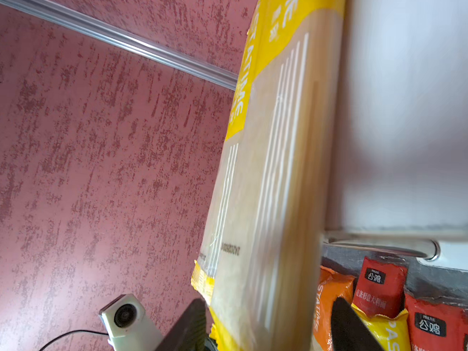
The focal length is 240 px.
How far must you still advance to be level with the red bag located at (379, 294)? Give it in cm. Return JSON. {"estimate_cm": 22.9}
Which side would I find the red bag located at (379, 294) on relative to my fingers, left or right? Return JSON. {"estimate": "right"}
